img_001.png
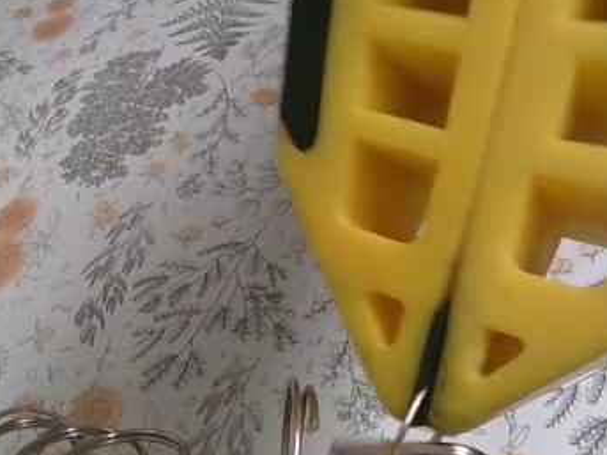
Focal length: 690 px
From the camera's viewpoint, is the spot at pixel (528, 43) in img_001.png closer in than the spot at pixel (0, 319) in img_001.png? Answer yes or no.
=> yes
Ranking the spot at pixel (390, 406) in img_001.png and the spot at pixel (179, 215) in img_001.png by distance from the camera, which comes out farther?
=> the spot at pixel (179, 215) in img_001.png
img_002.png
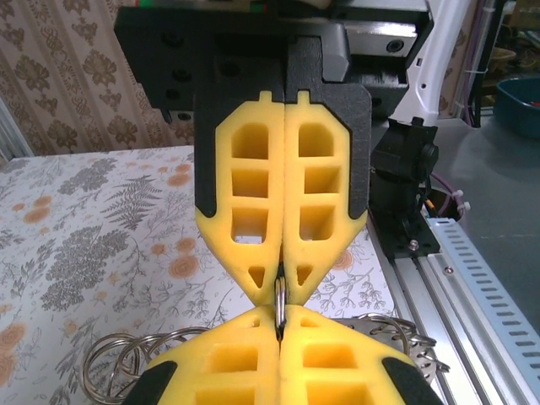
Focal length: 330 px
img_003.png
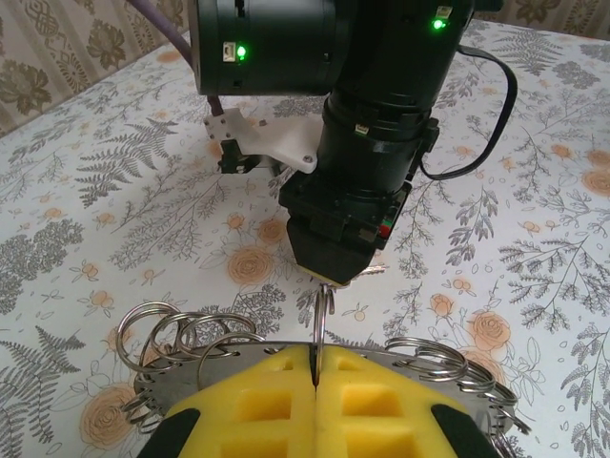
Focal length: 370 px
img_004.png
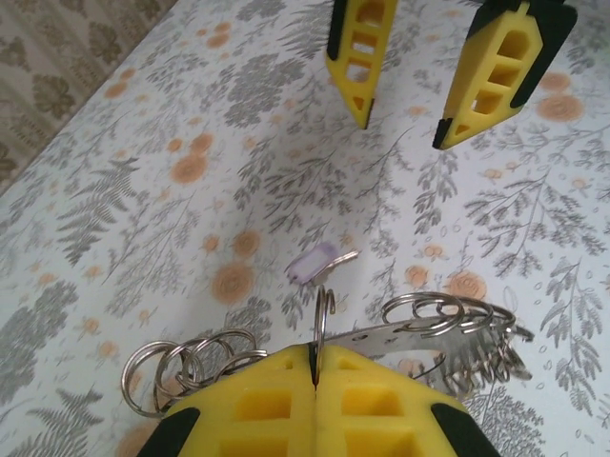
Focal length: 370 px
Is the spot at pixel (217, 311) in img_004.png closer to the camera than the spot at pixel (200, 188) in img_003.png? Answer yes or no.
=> yes
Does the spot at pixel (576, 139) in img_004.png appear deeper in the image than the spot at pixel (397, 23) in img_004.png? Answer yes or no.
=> no
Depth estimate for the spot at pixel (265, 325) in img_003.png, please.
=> 28.9 cm
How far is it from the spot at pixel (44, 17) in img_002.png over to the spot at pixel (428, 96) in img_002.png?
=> 68.0 cm
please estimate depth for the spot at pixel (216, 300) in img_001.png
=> 36.9 cm
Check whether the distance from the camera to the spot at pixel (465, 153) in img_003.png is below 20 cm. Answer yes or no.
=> no
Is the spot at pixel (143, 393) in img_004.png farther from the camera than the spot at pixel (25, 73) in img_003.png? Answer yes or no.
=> no
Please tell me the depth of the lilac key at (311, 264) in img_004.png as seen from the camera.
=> 32.9 cm
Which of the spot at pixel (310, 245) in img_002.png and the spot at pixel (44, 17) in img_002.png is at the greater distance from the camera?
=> the spot at pixel (44, 17) in img_002.png
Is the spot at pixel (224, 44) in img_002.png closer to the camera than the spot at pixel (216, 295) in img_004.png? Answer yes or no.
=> yes
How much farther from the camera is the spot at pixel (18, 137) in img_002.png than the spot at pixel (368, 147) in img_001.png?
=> 66.4 cm
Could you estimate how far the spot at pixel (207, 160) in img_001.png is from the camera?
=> 44.9 cm
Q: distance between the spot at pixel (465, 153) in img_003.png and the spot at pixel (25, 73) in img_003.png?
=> 57.5 cm
